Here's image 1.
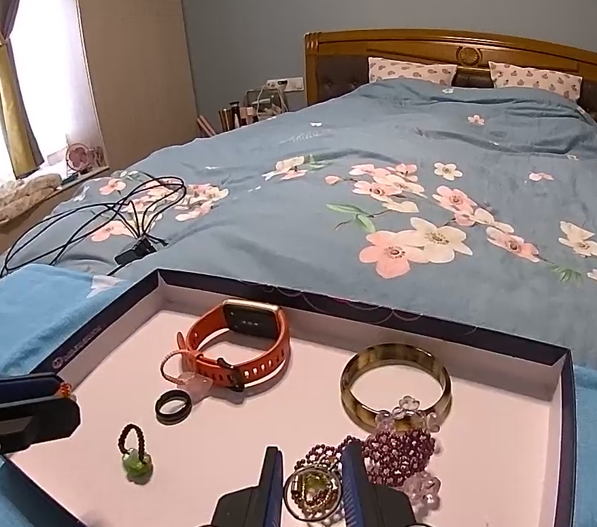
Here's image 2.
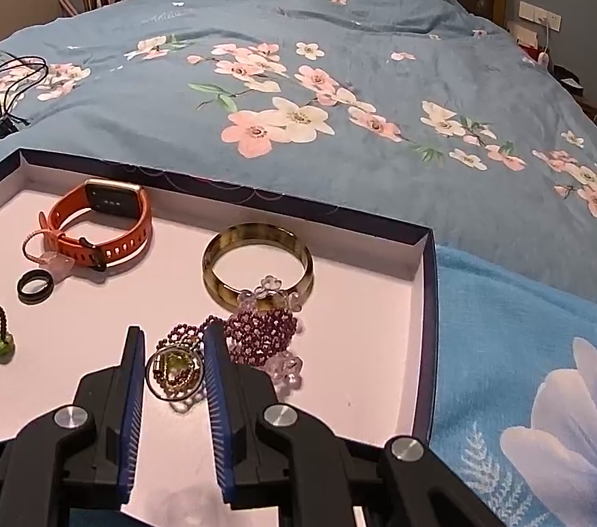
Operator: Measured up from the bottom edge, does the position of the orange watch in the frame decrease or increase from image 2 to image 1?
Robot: decrease
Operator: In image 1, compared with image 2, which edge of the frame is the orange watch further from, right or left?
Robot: left
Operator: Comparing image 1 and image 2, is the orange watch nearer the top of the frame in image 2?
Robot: yes
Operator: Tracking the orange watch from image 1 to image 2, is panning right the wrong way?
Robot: yes
